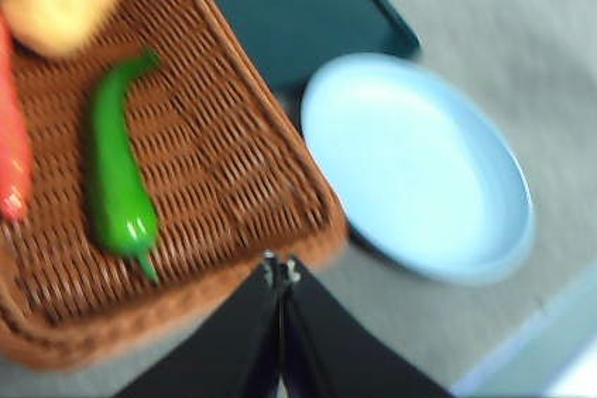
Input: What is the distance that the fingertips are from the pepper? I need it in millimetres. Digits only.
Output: 222
